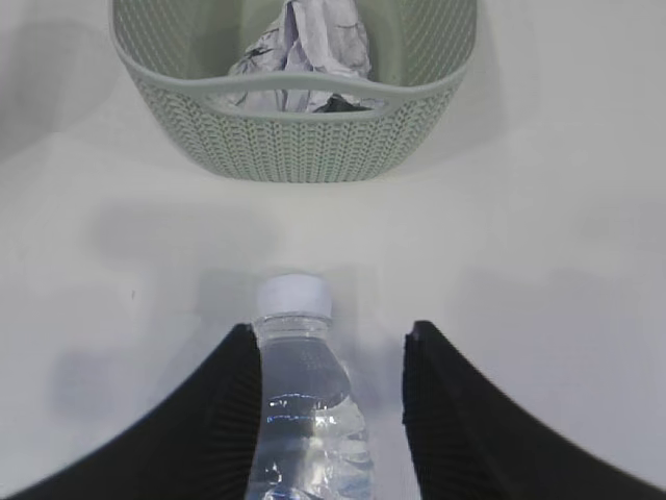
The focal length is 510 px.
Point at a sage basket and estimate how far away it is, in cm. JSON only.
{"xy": [297, 146], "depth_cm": 22.4}
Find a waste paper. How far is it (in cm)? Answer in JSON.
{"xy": [313, 43], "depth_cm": 24.9}
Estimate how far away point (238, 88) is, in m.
0.184
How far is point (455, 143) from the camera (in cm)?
29.5
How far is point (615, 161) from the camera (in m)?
0.295
